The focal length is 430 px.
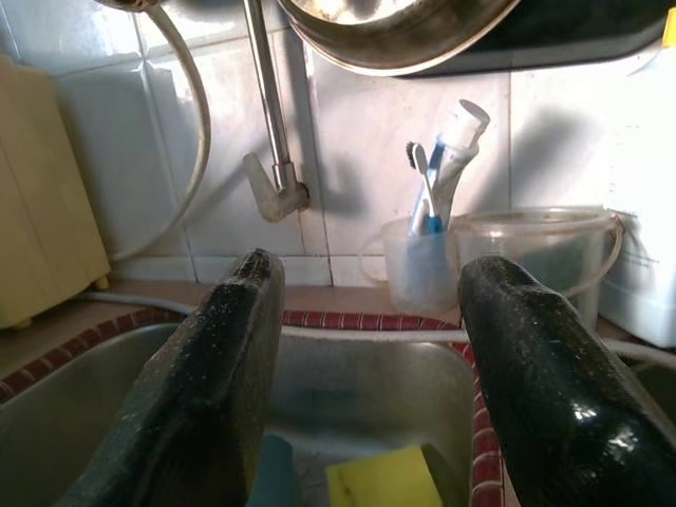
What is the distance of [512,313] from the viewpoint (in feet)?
0.243

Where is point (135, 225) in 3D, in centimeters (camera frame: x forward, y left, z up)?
(55.6, 26.7, 2.8)

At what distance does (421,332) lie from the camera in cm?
37.0

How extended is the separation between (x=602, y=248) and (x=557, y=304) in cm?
27.3

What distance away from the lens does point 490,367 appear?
0.265 feet

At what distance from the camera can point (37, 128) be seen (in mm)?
473

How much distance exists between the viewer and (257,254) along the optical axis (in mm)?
95

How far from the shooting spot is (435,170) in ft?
1.095

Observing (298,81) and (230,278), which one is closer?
(230,278)

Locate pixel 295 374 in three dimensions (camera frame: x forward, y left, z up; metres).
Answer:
(0.433, 0.045, -0.131)

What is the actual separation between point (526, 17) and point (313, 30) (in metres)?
0.168

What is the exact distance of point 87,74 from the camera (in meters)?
0.511

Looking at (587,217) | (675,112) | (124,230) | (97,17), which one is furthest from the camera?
(124,230)

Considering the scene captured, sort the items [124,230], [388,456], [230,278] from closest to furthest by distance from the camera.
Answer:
1. [230,278]
2. [388,456]
3. [124,230]

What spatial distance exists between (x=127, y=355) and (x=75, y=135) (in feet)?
0.959

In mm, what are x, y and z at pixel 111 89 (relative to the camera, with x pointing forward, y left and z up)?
(506, 273, 188)

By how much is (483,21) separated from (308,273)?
1.002 ft

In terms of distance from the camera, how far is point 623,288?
0.318 metres

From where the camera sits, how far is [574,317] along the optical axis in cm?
6.8

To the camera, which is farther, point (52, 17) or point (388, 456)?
point (52, 17)

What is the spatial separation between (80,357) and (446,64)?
453 mm

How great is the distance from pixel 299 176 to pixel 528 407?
1.364 ft
